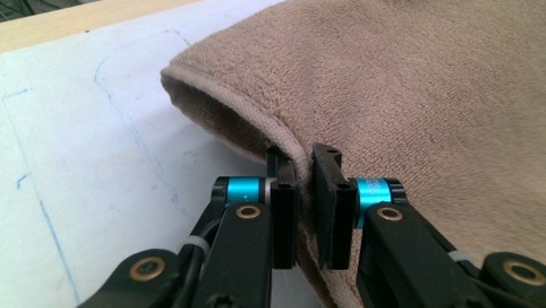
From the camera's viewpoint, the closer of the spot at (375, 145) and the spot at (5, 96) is the spot at (375, 145).
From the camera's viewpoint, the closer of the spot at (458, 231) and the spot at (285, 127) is the spot at (285, 127).
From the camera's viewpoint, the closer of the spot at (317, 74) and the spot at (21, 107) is the spot at (317, 74).
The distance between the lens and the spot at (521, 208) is 14.1 centimetres.
